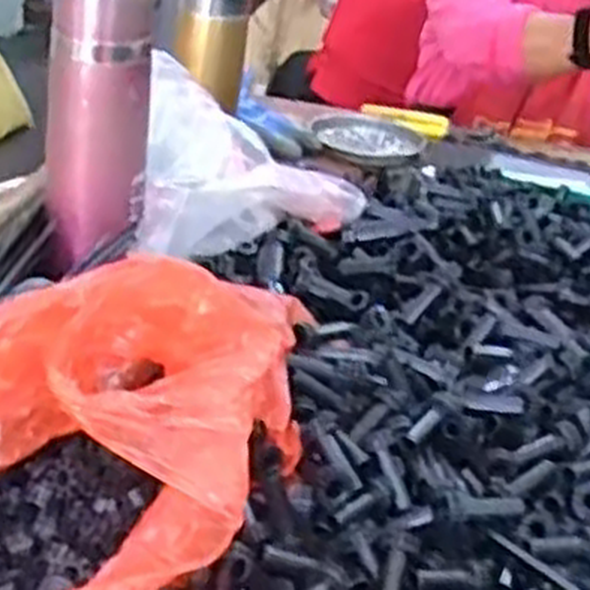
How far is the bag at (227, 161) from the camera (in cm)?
66.9
